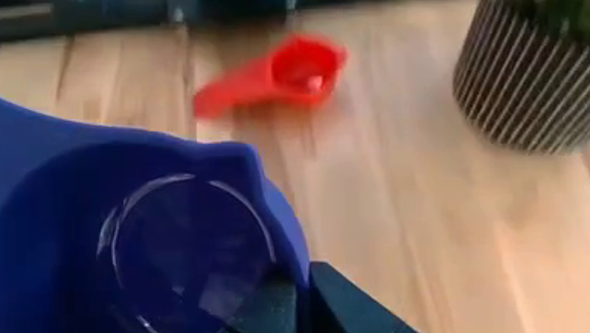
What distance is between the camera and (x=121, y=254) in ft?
0.423

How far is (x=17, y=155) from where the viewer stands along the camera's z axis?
11.2 cm

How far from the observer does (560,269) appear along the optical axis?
1.210 feet

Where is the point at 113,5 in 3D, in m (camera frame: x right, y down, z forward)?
(-0.180, -0.158, 0.484)

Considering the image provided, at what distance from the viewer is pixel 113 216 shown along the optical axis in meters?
0.127

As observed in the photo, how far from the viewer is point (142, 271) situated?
12.8 centimetres

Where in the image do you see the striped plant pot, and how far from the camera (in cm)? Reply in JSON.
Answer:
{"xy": [549, 69], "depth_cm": 34.3}

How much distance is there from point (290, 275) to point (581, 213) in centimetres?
36.9

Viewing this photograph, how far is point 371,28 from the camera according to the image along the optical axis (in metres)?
0.496

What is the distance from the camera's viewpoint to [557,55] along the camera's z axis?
0.332 metres

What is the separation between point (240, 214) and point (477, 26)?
1.070 ft

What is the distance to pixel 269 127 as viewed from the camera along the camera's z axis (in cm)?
43.5

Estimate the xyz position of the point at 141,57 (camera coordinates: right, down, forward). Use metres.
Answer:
(-0.151, -0.106, 0.479)

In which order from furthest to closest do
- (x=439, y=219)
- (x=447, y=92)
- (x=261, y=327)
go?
(x=447, y=92) > (x=439, y=219) > (x=261, y=327)

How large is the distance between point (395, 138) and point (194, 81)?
0.190 meters

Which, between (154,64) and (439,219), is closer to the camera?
(439,219)

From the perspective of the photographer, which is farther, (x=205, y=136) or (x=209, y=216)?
(x=205, y=136)

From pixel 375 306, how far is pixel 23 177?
0.278ft
